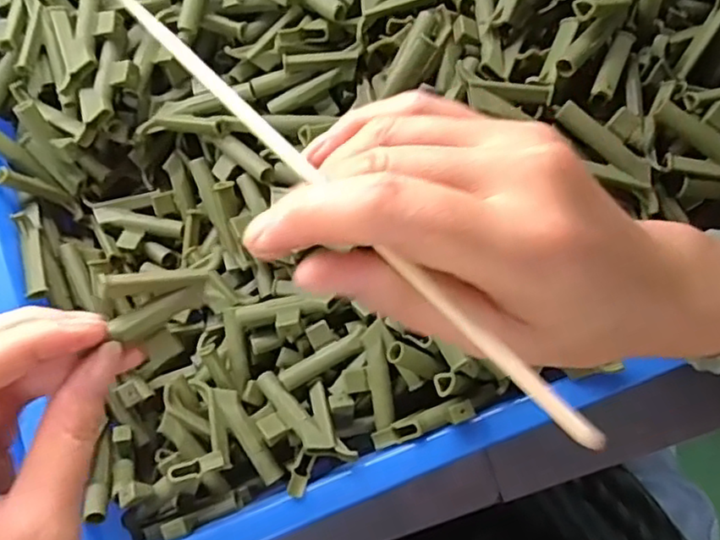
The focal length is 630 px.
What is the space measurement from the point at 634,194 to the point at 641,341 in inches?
4.67

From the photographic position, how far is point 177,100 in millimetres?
357

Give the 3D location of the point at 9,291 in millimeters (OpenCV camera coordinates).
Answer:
(-182, 11, 334)

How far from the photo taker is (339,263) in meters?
0.180

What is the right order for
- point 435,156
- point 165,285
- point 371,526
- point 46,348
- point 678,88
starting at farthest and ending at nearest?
point 371,526, point 678,88, point 165,285, point 46,348, point 435,156

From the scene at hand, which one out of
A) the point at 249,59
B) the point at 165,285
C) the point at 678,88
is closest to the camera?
the point at 165,285

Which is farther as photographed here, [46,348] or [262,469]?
[262,469]

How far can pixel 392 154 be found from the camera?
0.604 ft

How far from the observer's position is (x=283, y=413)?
31.7cm

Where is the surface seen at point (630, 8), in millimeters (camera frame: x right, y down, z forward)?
(141, -136, 321)

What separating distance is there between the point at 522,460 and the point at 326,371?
142 mm

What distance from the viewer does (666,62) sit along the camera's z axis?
32.9cm

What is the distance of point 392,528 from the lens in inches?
15.38

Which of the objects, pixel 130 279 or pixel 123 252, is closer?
pixel 130 279

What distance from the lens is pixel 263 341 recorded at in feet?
1.117

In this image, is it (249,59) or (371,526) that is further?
(371,526)

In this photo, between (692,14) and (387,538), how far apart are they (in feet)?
1.167

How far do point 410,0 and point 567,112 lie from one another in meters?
0.104

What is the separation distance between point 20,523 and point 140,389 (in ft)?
0.458

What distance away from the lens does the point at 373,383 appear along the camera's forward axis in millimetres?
320

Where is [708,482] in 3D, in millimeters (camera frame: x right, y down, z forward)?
(303, 184, 539)

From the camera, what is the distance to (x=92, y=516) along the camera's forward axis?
1.011ft

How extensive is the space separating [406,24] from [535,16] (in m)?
0.068
